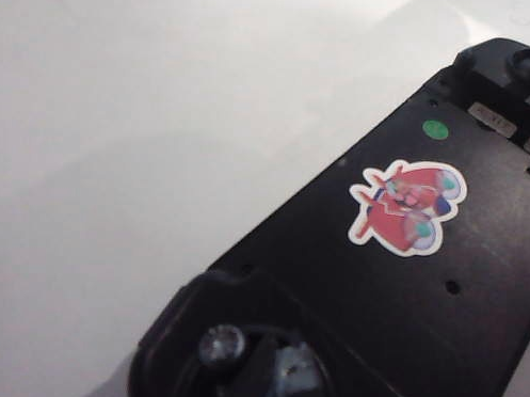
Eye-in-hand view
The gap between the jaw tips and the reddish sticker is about 79 mm.
